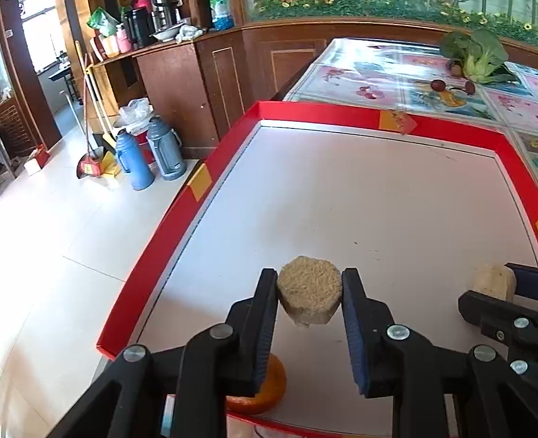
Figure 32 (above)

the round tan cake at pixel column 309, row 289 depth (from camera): 11 centimetres.
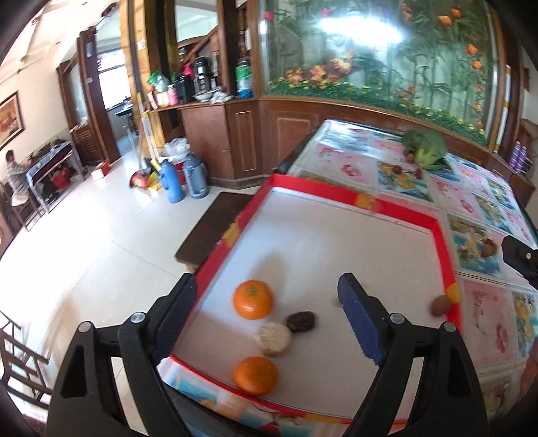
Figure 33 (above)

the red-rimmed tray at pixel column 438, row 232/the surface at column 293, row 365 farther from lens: The red-rimmed tray at pixel column 438, row 232.
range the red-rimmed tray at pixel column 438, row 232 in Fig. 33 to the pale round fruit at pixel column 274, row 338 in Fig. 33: 26 centimetres.
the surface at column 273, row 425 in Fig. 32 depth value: 9 centimetres.
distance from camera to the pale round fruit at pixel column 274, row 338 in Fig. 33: 14 centimetres.
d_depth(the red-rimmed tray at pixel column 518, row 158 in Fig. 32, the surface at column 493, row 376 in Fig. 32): 14 centimetres.
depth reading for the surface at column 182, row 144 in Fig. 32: 168 centimetres.
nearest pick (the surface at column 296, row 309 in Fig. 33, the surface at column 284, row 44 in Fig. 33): The surface at column 296, row 309 in Fig. 33.
